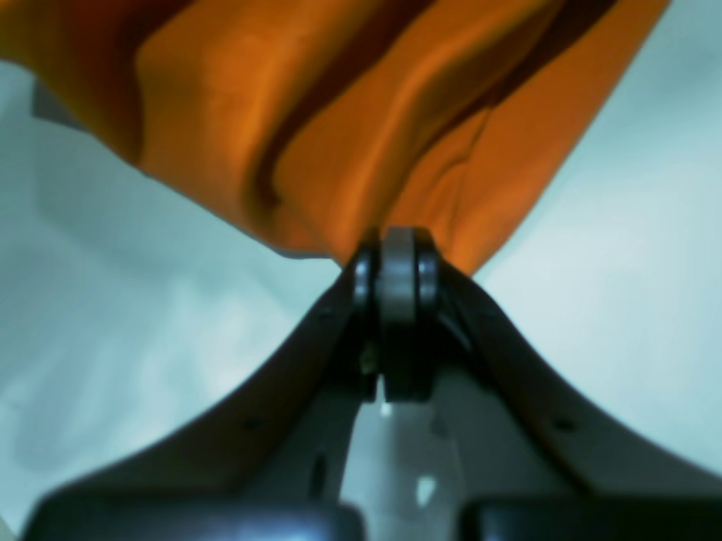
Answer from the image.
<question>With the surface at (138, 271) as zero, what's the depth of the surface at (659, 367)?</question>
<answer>about -2.7 cm</answer>
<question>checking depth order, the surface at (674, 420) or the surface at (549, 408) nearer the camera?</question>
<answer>the surface at (549, 408)</answer>
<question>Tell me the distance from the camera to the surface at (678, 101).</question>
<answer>about 12.0 cm</answer>
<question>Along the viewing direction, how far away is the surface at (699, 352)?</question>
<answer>about 11.6 cm</answer>
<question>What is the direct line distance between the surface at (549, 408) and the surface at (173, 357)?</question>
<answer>about 12.1 cm</answer>
